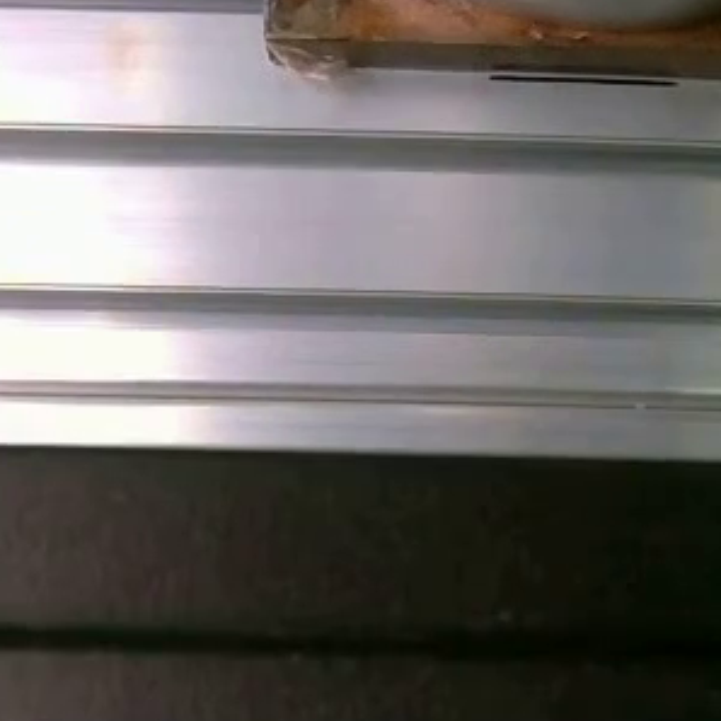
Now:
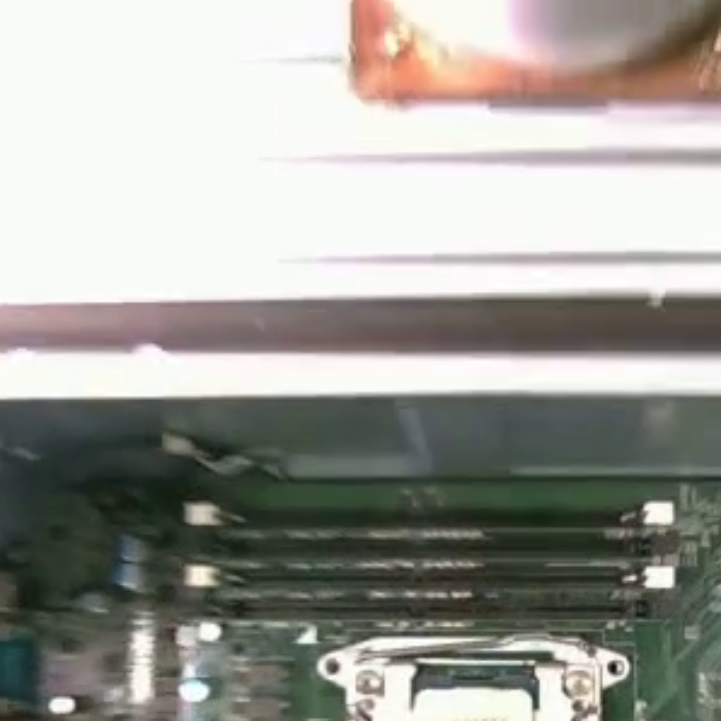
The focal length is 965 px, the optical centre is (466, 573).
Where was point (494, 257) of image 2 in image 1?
[492, 306]
